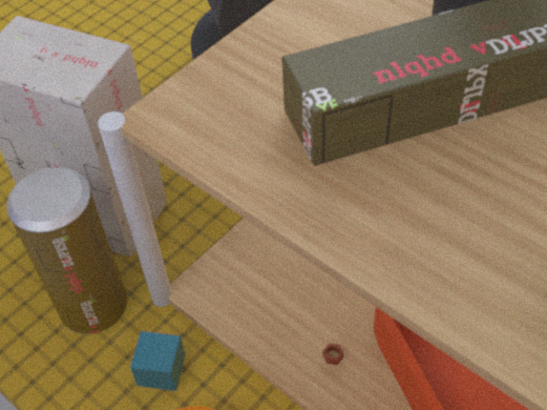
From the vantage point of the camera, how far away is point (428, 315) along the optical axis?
354 millimetres

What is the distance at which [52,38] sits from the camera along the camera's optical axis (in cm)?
52.8

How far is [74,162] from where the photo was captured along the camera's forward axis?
542mm

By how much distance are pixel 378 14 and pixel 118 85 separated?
177 mm

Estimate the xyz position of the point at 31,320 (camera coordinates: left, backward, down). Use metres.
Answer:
(0.184, -0.581, 0.088)

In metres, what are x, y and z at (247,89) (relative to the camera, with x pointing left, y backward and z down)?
(0.015, -0.456, -0.068)

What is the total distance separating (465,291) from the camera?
1.185 ft

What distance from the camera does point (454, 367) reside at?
0.532m

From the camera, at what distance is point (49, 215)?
47.2cm

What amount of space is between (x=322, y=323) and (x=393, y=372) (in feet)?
0.205

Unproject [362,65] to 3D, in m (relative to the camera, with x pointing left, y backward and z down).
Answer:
(-0.046, -0.404, -0.072)

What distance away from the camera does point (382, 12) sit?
1.624 feet

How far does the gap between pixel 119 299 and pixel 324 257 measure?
23.7 centimetres

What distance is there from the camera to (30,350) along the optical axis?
565mm

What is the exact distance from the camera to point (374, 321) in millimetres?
546

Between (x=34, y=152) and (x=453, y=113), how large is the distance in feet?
0.986
